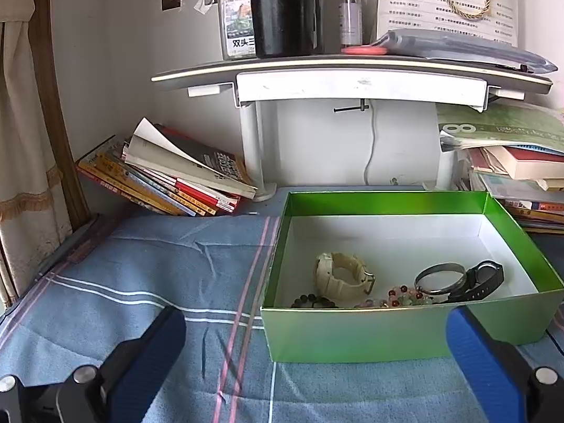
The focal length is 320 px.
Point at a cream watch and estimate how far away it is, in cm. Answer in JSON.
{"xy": [330, 286], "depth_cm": 32.3}
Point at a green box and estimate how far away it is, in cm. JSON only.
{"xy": [399, 232], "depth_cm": 42.5}
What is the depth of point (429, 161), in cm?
61.2
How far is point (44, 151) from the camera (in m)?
0.35
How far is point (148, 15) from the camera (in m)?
0.47
